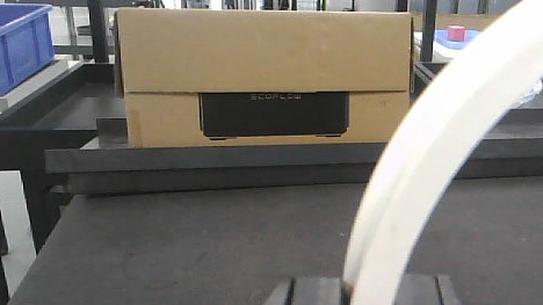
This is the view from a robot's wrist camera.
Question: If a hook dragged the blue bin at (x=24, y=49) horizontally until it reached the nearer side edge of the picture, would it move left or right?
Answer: left

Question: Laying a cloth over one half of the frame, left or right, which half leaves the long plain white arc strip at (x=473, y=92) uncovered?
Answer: left

